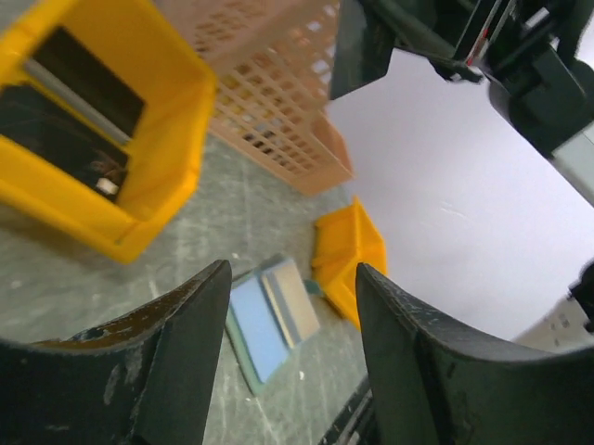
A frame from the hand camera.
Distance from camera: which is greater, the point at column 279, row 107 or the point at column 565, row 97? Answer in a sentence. Of the point at column 279, row 107 and the point at column 565, row 97, the camera is farther from the point at column 279, row 107.
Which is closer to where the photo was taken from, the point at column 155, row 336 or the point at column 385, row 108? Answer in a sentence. From the camera's viewpoint, the closer of the point at column 155, row 336 and the point at column 385, row 108 is the point at column 155, row 336.
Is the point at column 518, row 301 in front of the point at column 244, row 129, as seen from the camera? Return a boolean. false
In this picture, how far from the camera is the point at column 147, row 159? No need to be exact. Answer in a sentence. The estimated depth of the point at column 147, row 159 from the camera is 29 centimetres.
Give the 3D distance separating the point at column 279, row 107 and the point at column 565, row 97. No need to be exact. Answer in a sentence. The straight-line distance between the point at column 279, row 107 and the point at column 565, row 97 is 27 centimetres.
